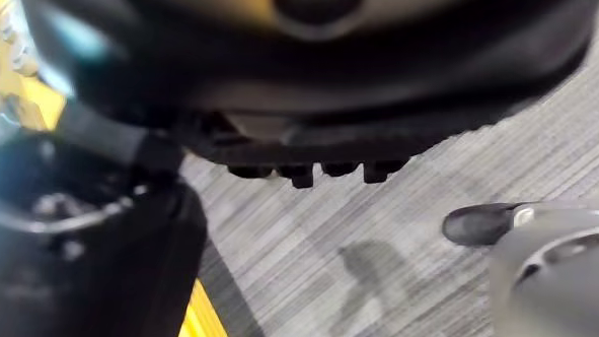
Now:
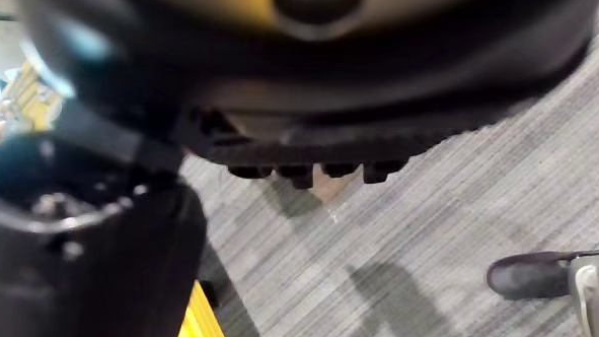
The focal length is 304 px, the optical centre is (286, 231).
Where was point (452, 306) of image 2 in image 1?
[410, 252]
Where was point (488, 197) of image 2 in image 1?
[450, 152]
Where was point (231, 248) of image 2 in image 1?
[208, 199]
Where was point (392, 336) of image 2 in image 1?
[355, 280]
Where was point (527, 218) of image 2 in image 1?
[484, 173]
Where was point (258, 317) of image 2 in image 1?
[234, 264]
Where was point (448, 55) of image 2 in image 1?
on the gripper
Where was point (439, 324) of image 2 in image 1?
[397, 268]
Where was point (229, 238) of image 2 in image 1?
[206, 189]
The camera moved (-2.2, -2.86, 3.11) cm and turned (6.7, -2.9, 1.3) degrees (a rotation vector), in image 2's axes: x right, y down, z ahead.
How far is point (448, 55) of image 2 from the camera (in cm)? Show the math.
Match in image 1: it moves with the camera, so can't triangulate
Depth ≈ 4.6 cm
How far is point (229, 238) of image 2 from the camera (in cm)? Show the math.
Match in image 1: (206, 189)
Lens distortion: small
With the camera's turn undone = (206, 189) rotated by (-6.7, 2.9, -1.3) degrees = (222, 227)
Disparity in y = 227 − 238 = -11 px
Pixels from centre = 227 − 231 = -4 px
Depth = (focal length × move down − pixels from centre × move ahead) ÷ disparity = (304 × (-2.86) − (-4) × 3.11) ÷ (-11) = (-869.44 − (-12.44)) ÷ (-11) = -857 ÷ (-11) = 77.9 cm
